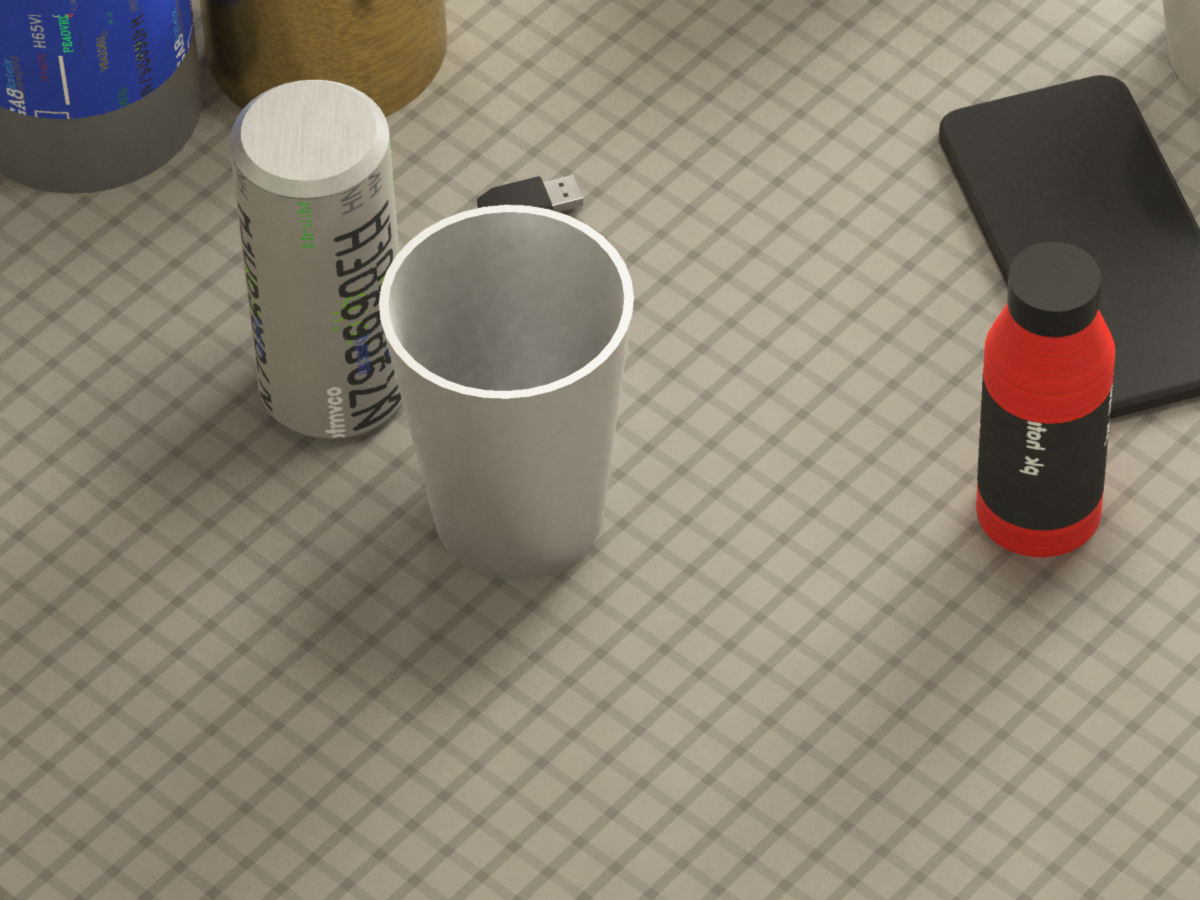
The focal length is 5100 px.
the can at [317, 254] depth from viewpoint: 1.7 meters.
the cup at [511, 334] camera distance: 1.7 meters.
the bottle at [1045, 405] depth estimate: 1.7 meters.
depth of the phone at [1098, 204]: 1.8 meters.
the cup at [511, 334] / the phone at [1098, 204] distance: 0.2 meters.
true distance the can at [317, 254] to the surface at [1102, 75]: 0.3 meters.
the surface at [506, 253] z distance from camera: 1.7 meters.
